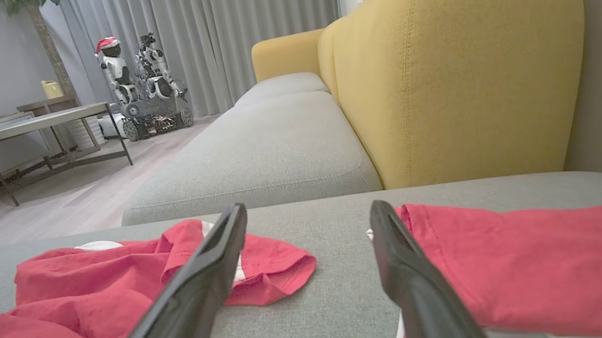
Of the spot at (93,43) and the yellow backrest at (454,61), which is a longer way from the camera?
the spot at (93,43)
Of the spot at (239,25) and the spot at (135,300), which is a longer way from the camera?
the spot at (239,25)
Of the spot at (368,103) and the spot at (111,195), which is a longer way from the camera?
the spot at (111,195)
Of the spot at (565,324) and the spot at (600,121), which is a longer way from the camera?
the spot at (600,121)
